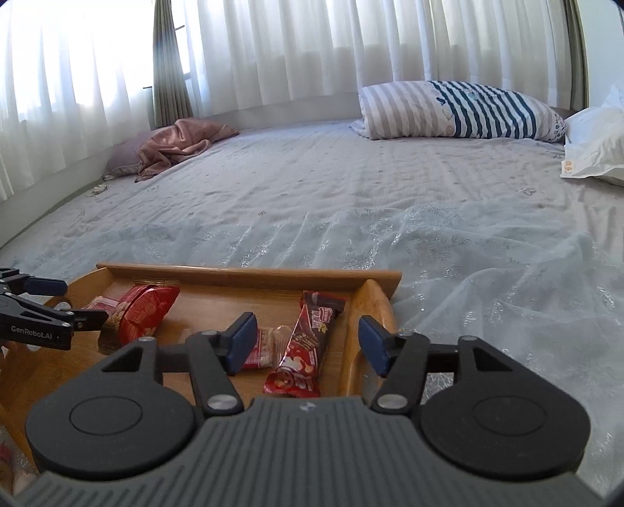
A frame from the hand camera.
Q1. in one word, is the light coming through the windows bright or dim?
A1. bright

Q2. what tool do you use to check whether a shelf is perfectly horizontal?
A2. a spirit level

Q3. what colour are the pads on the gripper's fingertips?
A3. the fingertip pads are dark blue.

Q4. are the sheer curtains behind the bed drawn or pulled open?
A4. the sheer curtains are drawn across the windows.

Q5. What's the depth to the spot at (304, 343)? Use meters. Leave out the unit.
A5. 0.188

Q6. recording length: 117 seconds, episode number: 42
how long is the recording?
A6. the recording is 117 seconds long.

